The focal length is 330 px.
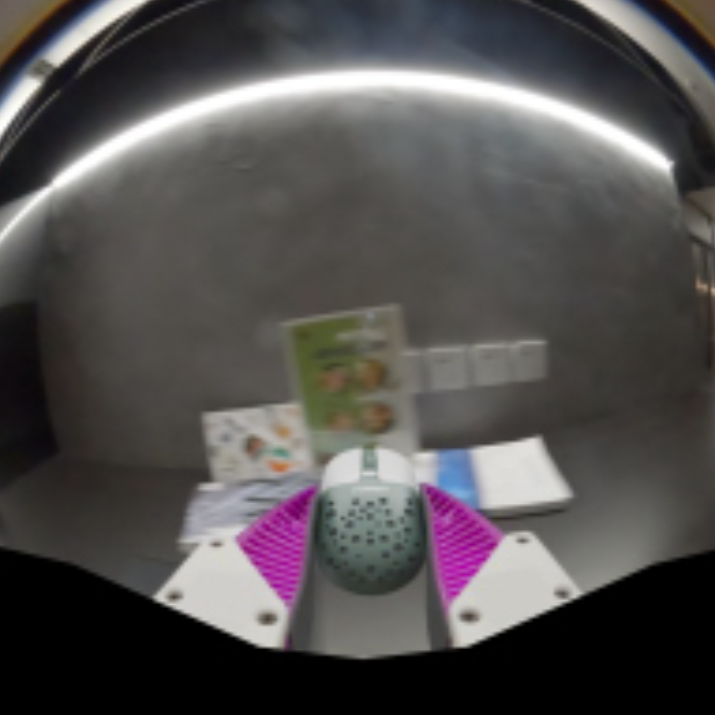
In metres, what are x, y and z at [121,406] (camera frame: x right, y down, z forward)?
(-0.605, 0.122, 0.669)

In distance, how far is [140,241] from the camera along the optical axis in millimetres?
636

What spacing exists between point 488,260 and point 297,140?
51.7cm

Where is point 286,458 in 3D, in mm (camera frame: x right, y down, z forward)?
(-148, 209, 649)

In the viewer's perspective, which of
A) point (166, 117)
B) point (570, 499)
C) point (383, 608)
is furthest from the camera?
point (166, 117)

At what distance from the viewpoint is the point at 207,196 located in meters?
0.634

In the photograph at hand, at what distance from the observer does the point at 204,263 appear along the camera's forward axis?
2.125 ft

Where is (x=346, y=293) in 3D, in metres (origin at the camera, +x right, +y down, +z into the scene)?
(-0.023, -0.130, 0.662)

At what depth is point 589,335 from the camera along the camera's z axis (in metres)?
0.681

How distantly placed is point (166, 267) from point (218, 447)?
16.70 inches

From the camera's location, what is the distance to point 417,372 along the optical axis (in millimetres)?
675

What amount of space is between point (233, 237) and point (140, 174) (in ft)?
1.292

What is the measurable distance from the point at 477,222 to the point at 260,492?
28.21 inches

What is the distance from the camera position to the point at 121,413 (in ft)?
2.200

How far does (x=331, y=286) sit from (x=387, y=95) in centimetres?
53.2

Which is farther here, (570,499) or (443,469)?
(443,469)

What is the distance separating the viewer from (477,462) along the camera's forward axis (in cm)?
56.7

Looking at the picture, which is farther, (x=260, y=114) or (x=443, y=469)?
(x=260, y=114)

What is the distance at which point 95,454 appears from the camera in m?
0.678

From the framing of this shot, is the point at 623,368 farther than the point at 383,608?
Yes

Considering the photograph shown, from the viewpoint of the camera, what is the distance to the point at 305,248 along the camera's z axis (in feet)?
2.138

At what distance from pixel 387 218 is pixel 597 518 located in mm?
683

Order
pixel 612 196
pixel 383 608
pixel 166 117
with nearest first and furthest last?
1. pixel 383 608
2. pixel 166 117
3. pixel 612 196
